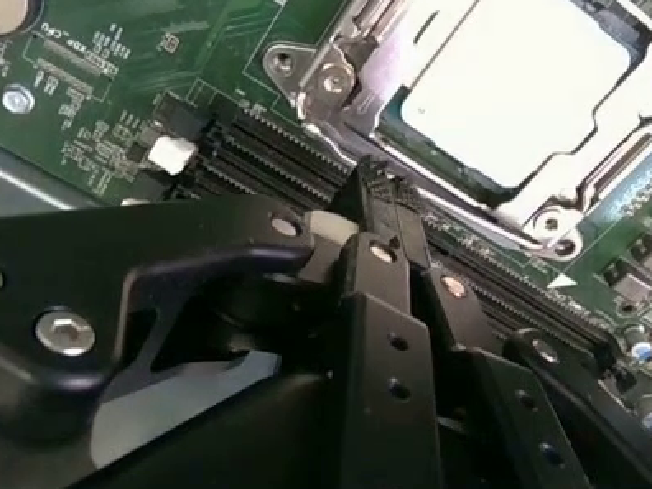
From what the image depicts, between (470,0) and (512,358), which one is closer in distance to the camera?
(512,358)

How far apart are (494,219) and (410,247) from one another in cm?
5.6

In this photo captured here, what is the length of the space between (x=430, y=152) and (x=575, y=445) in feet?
0.29

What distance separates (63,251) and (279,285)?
0.04 m

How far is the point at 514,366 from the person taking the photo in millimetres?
100

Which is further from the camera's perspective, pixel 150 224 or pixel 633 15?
pixel 633 15

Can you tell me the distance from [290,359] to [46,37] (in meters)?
0.11

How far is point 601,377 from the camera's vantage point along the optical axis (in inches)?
7.71

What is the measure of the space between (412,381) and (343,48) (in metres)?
0.09

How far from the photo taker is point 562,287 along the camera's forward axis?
0.19m

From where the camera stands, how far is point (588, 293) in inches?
7.63

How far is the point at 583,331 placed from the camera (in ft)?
0.64

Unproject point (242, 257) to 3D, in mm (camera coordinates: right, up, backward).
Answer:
(-13, -2, -100)

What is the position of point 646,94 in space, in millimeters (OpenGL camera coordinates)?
(76, 36, -154)

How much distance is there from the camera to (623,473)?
0.10 meters

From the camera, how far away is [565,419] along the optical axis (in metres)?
0.10

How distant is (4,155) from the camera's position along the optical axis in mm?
177

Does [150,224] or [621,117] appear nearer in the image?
[150,224]

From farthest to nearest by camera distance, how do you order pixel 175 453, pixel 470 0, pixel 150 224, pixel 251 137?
1. pixel 251 137
2. pixel 470 0
3. pixel 150 224
4. pixel 175 453

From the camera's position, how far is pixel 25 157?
0.581 ft

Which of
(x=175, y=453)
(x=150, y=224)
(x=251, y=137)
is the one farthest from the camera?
(x=251, y=137)

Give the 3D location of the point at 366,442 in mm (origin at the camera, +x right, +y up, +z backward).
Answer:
(4, -21, -71)
